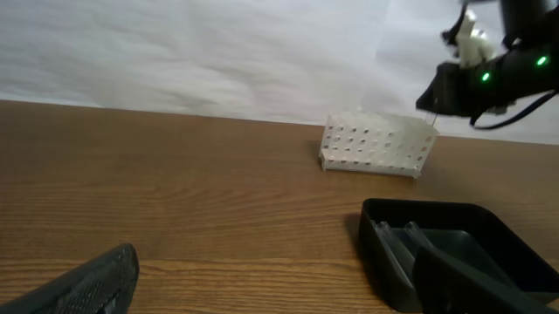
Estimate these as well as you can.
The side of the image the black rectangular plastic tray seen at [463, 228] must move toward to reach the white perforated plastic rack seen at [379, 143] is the left.
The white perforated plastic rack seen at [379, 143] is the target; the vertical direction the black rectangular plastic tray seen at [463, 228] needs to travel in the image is up.
